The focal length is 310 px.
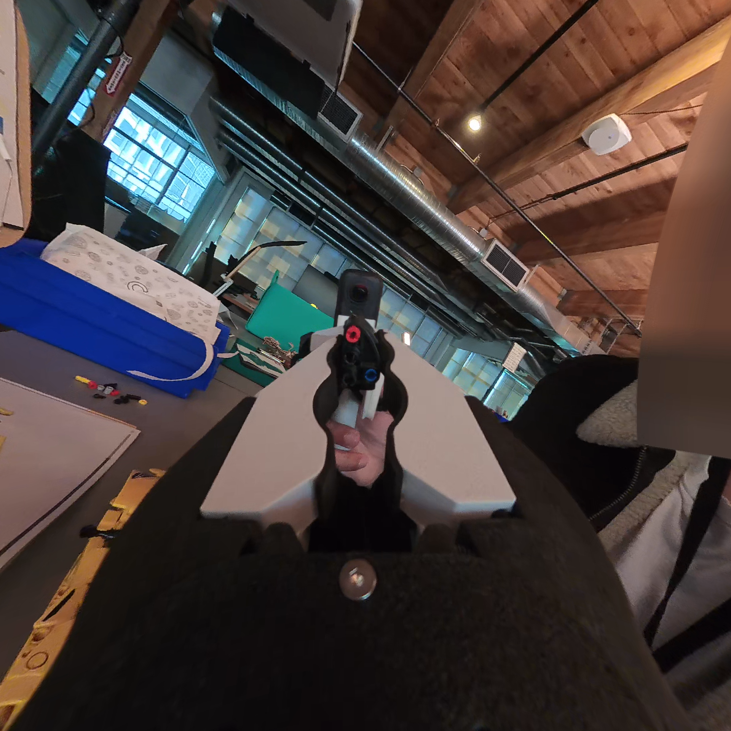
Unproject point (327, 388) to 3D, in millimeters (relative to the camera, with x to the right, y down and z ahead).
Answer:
(-13, 8, 101)

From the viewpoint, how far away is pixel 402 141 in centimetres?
385.7

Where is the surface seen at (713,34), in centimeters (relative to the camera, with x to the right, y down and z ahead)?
(189.5, -180.4, 166.9)

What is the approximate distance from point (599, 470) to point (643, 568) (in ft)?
0.286

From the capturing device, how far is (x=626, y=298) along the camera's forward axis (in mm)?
4052

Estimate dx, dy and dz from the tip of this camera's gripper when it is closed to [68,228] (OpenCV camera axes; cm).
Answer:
(-47.1, -20.3, 33.4)

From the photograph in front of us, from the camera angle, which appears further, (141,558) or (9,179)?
(9,179)

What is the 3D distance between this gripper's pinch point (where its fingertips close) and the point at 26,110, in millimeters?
443

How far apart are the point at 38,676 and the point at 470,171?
4586 millimetres

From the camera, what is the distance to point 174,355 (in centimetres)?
45.5

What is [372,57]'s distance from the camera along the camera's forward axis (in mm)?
3098

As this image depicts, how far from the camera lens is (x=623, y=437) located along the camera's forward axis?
1.034 feet

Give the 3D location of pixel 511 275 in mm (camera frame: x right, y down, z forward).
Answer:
(1844, -1129, 3863)

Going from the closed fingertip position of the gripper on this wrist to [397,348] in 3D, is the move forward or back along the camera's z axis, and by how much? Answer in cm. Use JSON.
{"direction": "back", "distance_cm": 3.3}

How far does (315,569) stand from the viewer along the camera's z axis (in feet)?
0.166

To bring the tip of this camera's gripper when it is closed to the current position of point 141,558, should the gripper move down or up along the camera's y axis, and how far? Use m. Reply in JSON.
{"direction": "down", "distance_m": 0.049}

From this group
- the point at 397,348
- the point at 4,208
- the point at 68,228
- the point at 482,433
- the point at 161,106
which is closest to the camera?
the point at 482,433

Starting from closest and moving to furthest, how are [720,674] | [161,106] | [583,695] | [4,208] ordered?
[583,695] < [720,674] < [4,208] < [161,106]

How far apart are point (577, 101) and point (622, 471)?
11.112 feet

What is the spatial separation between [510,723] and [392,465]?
4.5cm

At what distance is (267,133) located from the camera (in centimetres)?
480.1

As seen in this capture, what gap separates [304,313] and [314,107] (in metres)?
0.854

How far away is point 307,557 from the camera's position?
0.172 feet

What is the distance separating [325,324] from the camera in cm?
147.4

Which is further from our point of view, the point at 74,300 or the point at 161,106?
the point at 161,106

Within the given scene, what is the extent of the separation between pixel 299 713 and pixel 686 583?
380 millimetres

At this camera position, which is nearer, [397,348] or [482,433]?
[482,433]
